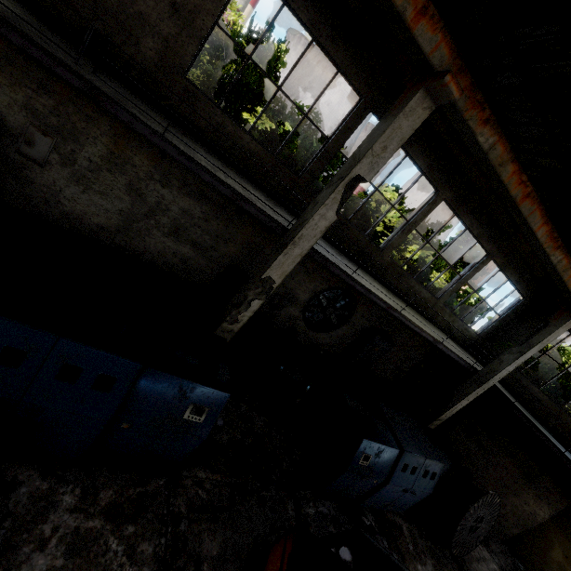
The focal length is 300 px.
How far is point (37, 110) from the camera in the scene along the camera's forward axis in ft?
21.0

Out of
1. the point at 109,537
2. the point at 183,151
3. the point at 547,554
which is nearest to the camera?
the point at 109,537

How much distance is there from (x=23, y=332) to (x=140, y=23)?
654 centimetres

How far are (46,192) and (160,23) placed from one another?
15.5 feet

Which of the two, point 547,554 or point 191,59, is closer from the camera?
point 191,59

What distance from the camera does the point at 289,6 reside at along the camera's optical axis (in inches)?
257

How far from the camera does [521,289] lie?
533 inches

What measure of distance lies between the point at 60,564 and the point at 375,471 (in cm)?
611

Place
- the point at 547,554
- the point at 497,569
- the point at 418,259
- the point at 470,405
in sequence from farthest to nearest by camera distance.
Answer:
the point at 418,259, the point at 470,405, the point at 547,554, the point at 497,569

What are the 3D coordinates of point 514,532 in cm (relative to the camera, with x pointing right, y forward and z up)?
(857, 1138, -924)

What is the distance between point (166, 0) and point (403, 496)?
42.1ft

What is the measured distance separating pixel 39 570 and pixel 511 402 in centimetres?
1363

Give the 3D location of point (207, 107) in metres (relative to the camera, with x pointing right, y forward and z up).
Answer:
(-1.88, 7.12, 4.31)

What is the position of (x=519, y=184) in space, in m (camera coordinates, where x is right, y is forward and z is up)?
(5.27, 6.75, 2.28)

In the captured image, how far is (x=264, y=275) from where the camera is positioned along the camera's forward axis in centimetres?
652

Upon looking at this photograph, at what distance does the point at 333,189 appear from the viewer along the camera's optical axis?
5.90 metres

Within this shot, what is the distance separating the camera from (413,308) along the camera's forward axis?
496 inches

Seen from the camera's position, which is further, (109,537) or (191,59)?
(191,59)

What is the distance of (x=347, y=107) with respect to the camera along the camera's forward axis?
226ft

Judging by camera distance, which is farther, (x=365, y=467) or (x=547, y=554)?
(x=547, y=554)

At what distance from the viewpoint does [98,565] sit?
3.71m

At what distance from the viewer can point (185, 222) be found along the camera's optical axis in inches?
334

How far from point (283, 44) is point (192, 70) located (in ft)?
16.8
